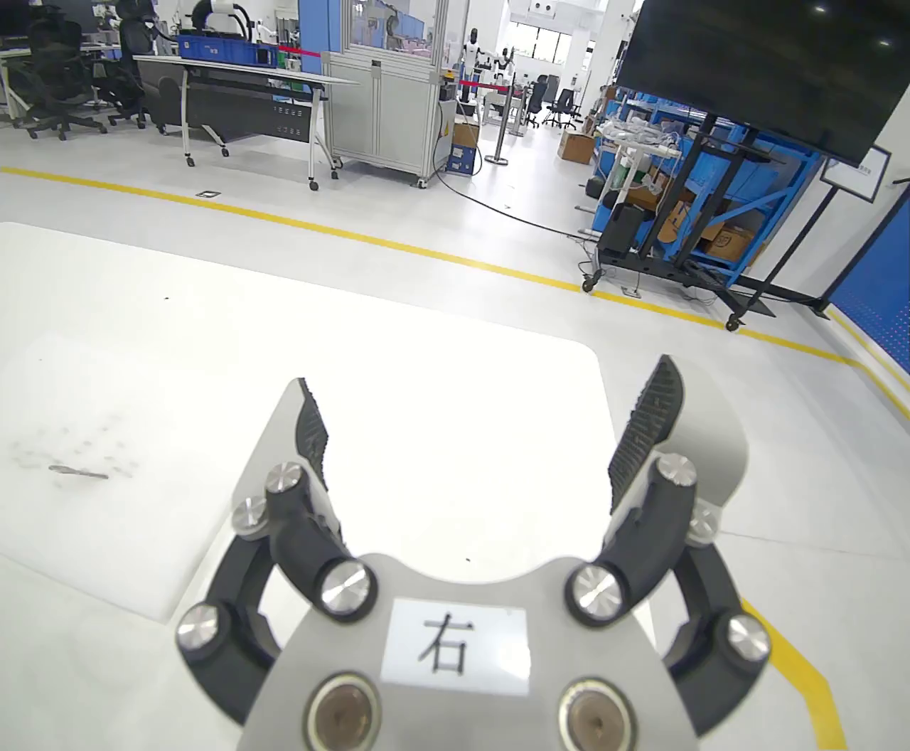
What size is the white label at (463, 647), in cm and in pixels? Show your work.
True size ≈ 2.2 cm
Edges: (387, 640), (529, 653)
Size in the image = √((529 − 387)² + (653 − 640)²) = 143 px
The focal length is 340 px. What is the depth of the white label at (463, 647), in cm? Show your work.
Depth = focal length × true size ÷ size in the image = 340 × 2.2 ÷ 143 = 5.2 cm
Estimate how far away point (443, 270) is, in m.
2.22
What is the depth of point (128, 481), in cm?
28.9
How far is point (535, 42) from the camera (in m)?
5.31
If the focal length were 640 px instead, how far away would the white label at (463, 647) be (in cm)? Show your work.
Depth = focal length × true size ÷ size in the image = 640 × 2.2 ÷ 143 = 9.8 cm
